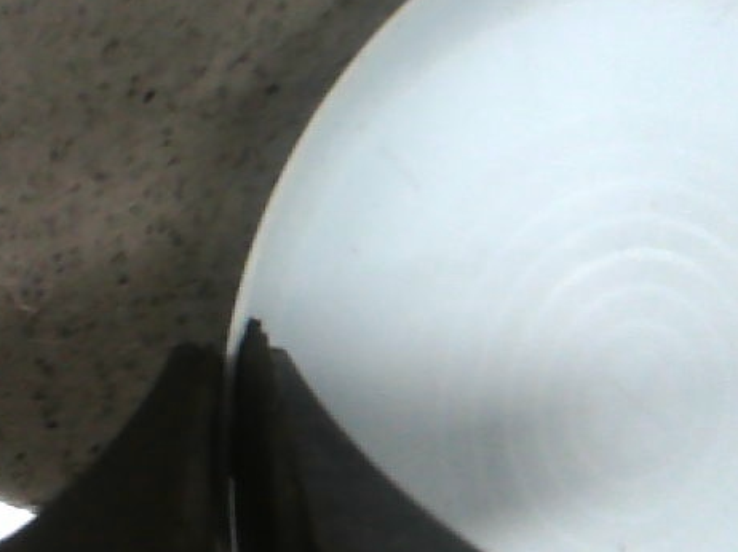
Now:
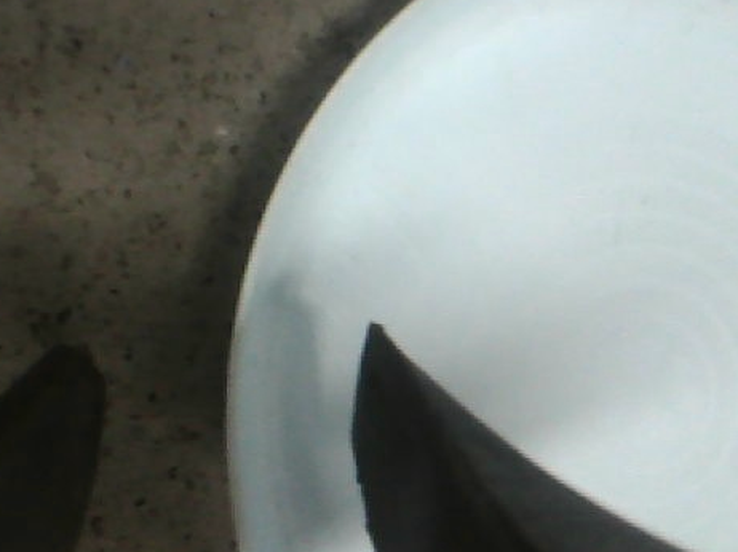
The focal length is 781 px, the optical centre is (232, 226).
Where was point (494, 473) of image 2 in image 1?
on the gripper
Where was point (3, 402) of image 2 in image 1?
on the gripper
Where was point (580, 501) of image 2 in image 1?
on the gripper
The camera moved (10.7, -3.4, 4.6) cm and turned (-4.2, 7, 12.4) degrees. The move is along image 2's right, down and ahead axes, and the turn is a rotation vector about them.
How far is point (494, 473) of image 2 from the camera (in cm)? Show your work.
Same point in image 1: it moves with the camera, so can't triangulate
Estimated depth: about 8.4 cm
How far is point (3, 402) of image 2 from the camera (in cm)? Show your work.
Same point in image 1: it moves with the camera, so can't triangulate
Estimated depth: about 10.1 cm
